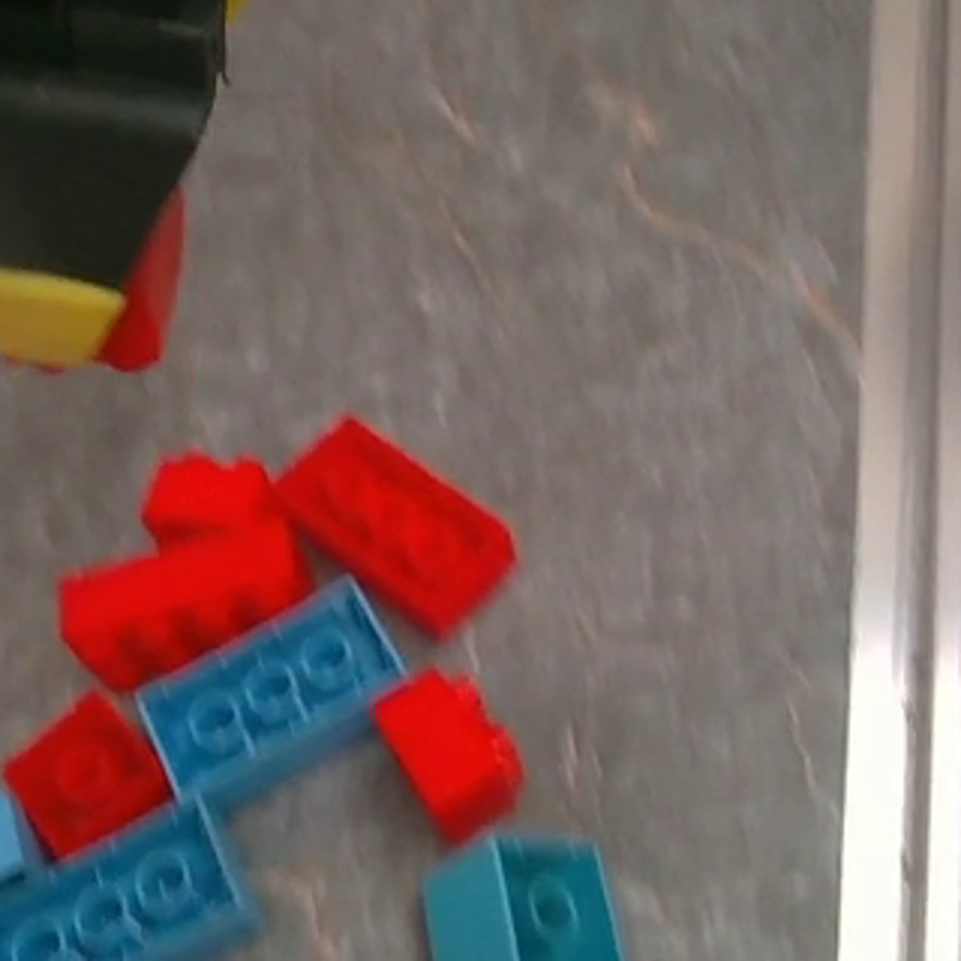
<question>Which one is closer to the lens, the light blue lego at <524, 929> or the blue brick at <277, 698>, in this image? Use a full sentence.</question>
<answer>The nearer to the camera, of the light blue lego at <524, 929> and the blue brick at <277, 698>, is the light blue lego.</answer>
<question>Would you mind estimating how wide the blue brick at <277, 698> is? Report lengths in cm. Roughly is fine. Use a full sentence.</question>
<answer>The blue brick at <277, 698> measures 4 centimetres across.</answer>
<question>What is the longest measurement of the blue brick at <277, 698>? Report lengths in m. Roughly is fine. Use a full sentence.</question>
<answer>The overall length of the blue brick at <277, 698> works out to 0.06 metres.</answer>
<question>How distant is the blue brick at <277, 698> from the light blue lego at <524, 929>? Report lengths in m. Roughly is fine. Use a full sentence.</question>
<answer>The distance from the light blue lego at <524, 929> to the blue brick at <277, 698> is 0.09 metres.</answer>
